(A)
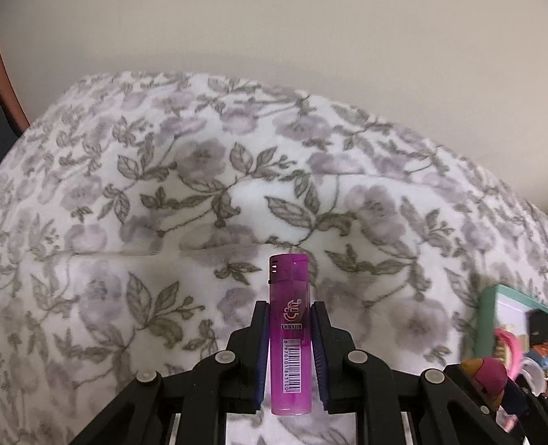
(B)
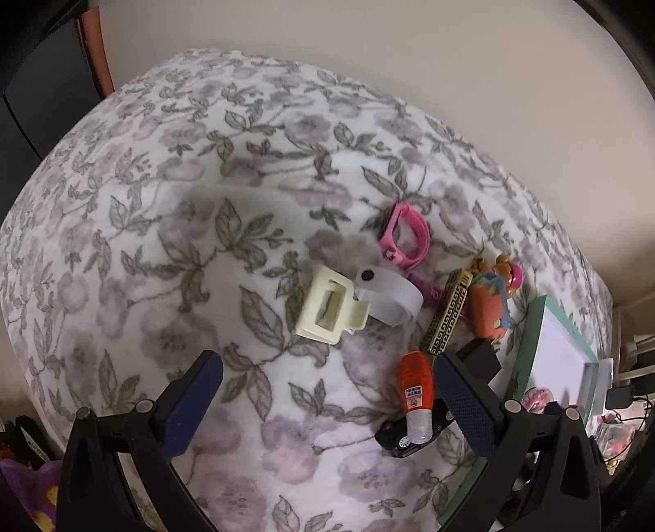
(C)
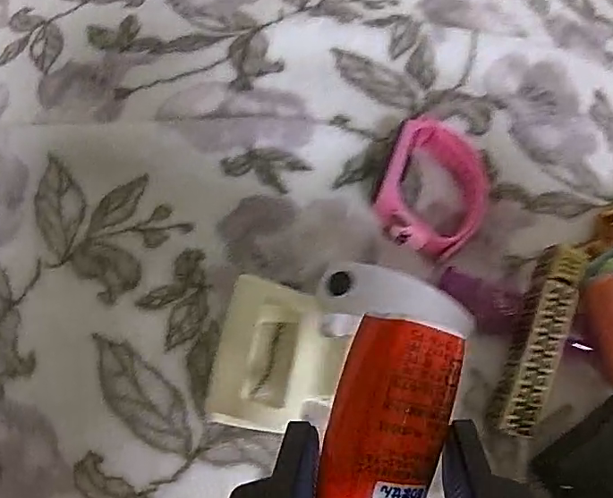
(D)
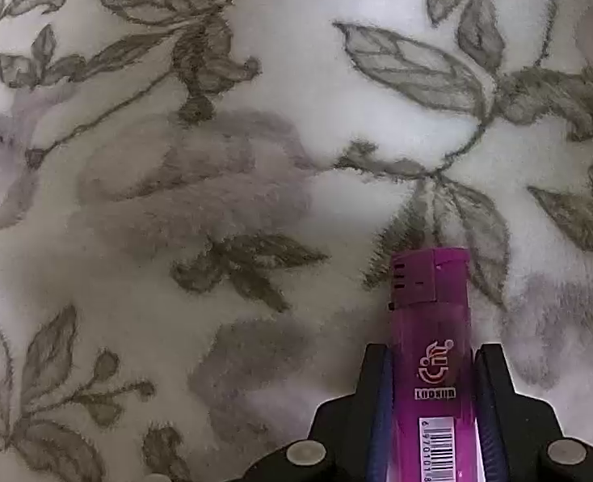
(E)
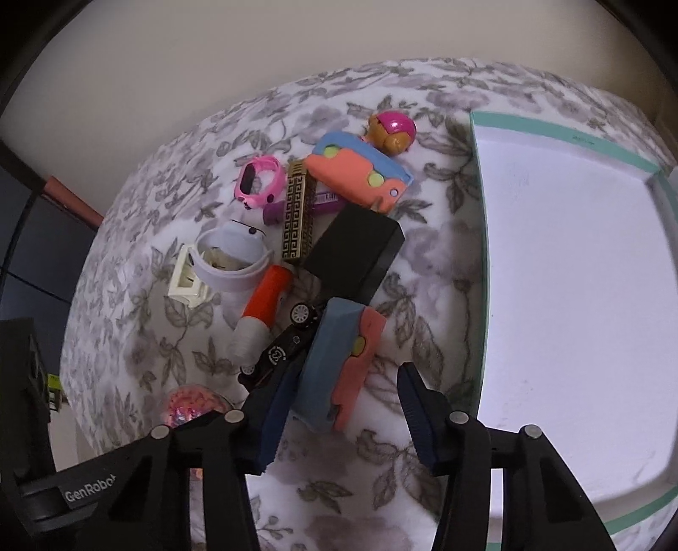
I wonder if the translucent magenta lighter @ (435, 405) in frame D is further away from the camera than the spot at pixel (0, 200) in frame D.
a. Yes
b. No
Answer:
b
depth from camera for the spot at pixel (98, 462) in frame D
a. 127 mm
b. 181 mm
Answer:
a
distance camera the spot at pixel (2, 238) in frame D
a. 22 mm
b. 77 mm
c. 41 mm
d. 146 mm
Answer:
d
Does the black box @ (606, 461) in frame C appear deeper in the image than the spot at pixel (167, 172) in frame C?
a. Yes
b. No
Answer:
b
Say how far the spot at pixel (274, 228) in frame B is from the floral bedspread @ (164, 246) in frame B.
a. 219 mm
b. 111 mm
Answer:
b
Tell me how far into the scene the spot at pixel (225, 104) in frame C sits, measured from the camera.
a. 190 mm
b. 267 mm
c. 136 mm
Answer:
b
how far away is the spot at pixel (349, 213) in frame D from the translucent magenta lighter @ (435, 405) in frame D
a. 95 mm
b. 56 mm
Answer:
b
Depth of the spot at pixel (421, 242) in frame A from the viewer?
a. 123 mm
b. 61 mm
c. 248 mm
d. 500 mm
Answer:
c
